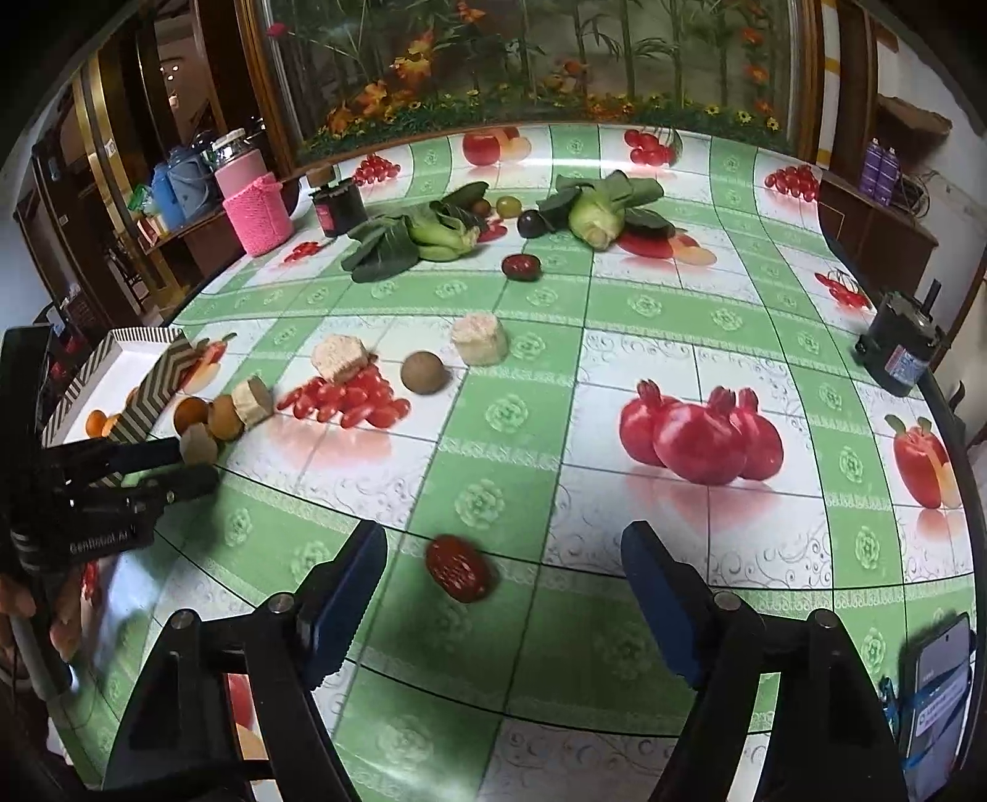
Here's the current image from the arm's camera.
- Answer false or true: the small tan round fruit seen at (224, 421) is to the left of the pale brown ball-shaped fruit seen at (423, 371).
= true
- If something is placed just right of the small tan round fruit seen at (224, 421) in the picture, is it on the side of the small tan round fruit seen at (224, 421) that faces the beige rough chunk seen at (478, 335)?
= yes
